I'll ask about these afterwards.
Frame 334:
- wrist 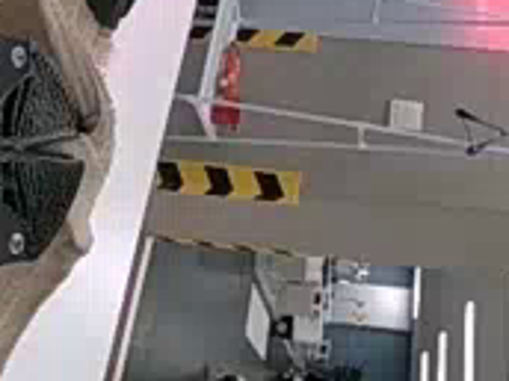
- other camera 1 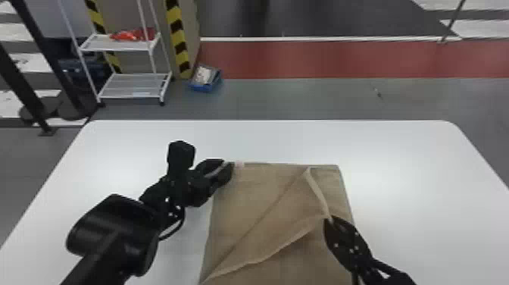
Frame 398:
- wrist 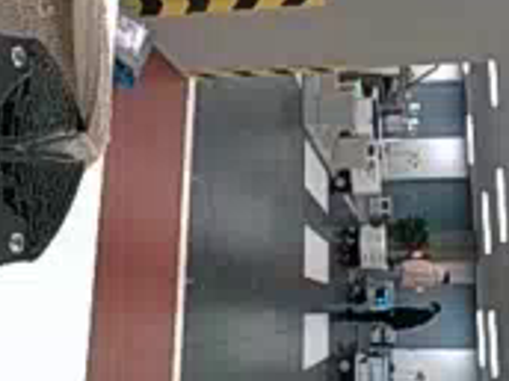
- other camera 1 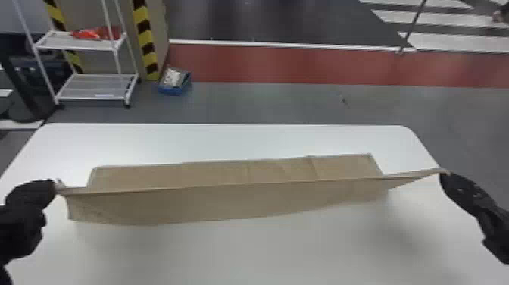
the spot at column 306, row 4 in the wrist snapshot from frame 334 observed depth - 2.65 meters
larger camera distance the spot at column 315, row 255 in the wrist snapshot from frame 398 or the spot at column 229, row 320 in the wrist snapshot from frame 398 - The spot at column 315, row 255 in the wrist snapshot from frame 398
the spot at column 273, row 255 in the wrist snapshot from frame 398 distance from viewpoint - 5.30 meters
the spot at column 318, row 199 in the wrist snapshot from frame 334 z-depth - 2.32 meters
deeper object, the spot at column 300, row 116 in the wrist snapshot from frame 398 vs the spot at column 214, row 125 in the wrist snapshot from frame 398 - The spot at column 300, row 116 in the wrist snapshot from frame 398
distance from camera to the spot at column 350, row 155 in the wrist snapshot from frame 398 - 8.88 meters
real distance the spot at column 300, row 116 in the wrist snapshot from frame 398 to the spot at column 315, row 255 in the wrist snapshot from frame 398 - 1.76 meters
